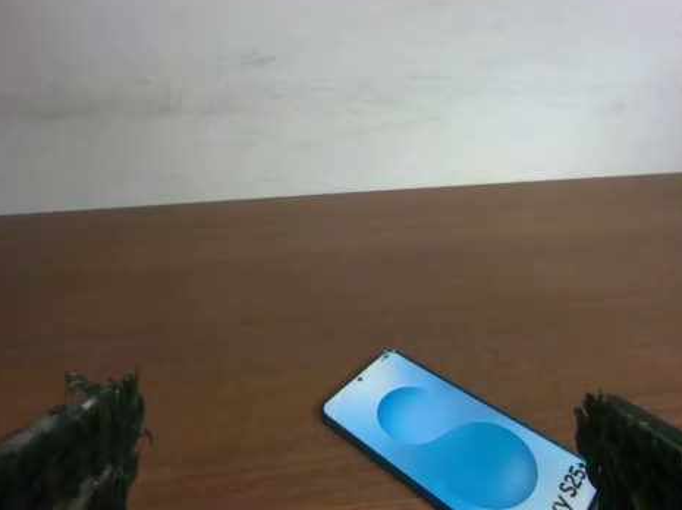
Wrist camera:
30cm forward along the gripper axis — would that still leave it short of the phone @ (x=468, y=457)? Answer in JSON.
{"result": false}
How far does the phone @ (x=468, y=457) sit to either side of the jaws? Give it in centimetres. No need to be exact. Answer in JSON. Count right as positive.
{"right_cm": 6}
